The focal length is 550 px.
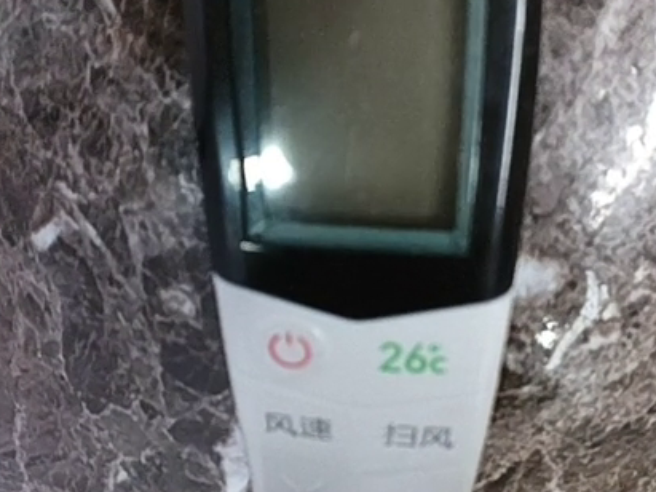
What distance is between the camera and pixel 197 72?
4.6 cm

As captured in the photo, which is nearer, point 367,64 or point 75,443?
point 367,64

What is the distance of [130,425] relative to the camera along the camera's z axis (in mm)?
104

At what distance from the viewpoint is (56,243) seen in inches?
3.33

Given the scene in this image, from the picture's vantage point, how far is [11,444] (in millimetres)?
119

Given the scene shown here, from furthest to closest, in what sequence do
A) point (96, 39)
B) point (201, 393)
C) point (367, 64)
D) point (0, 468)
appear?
point (0, 468), point (201, 393), point (96, 39), point (367, 64)

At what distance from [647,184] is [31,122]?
89 millimetres

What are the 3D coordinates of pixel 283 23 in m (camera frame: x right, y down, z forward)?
(-0.004, -0.018, 0.043)

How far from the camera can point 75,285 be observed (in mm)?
88

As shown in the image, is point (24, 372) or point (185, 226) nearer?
point (185, 226)

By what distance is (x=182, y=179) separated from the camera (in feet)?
0.246

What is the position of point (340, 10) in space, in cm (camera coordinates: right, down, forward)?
(0.1, -1.9, 4.2)

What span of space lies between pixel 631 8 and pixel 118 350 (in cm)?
9.6

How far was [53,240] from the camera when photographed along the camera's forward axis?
85 mm

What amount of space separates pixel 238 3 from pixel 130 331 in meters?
0.065

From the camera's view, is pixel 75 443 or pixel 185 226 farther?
pixel 75 443

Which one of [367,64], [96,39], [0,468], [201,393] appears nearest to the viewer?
[367,64]

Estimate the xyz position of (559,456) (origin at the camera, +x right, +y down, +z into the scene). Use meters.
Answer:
(0.042, 0.038, 0.088)

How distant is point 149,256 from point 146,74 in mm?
28

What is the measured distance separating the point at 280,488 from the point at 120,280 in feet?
0.142

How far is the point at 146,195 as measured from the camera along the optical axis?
0.077m

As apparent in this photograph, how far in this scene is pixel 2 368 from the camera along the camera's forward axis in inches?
4.10
